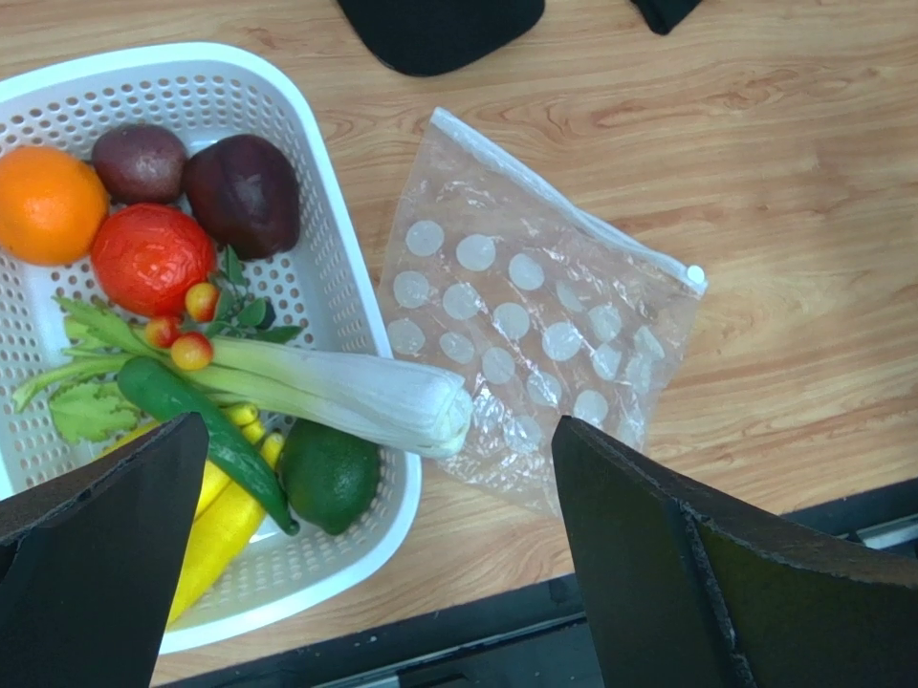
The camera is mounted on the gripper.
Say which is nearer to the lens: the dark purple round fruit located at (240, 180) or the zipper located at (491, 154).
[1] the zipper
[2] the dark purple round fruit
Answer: [2] the dark purple round fruit
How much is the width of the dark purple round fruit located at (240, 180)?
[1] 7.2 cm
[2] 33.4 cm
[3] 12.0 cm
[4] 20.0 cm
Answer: [1] 7.2 cm
